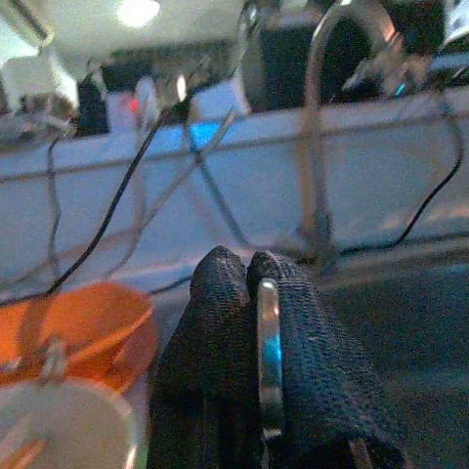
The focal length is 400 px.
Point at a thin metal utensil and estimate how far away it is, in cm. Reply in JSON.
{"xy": [268, 362], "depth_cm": 6.0}
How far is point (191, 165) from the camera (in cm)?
54.8
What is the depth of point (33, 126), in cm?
48.5
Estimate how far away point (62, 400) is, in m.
0.242
